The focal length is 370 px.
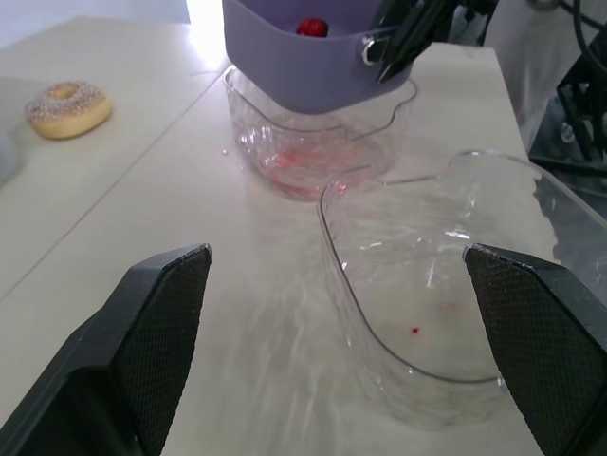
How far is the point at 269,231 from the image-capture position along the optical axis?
0.30 meters

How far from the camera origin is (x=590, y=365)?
58 millimetres

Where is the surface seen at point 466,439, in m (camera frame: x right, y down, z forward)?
(0.083, 0.109, 0.190)

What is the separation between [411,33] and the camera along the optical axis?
242 mm

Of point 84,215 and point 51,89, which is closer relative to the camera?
point 84,215

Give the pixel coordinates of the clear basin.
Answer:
[303,161]

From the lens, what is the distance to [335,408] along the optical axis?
0.668ft

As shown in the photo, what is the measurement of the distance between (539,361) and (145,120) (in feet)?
1.49

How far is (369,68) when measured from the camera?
26.1 cm

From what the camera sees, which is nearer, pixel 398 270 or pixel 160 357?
pixel 160 357

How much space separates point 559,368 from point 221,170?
33.1 cm

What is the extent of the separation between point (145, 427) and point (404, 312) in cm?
20.7

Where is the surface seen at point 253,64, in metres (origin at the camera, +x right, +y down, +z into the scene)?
(-0.038, -0.122, 0.279)

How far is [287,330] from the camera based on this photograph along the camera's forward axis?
0.778ft

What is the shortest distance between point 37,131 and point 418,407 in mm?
457

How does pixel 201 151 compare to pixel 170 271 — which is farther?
pixel 201 151

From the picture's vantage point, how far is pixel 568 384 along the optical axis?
0.06m

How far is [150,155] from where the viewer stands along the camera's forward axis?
1.253 ft
